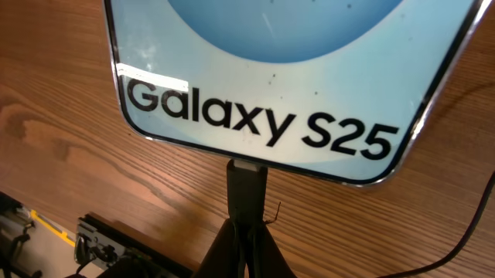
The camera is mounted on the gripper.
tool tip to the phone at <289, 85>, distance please About 2.4 inches
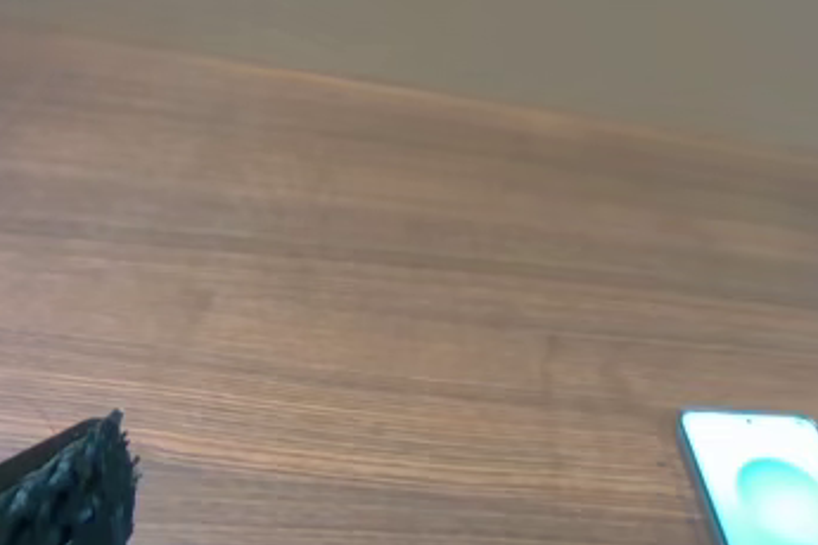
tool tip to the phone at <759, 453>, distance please About 10.9 inches
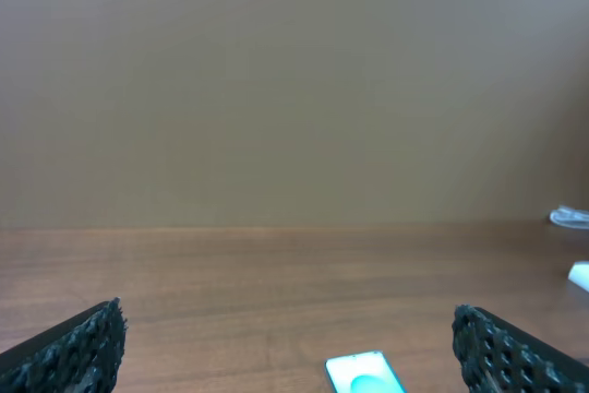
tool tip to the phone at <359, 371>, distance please About 12.6 inches
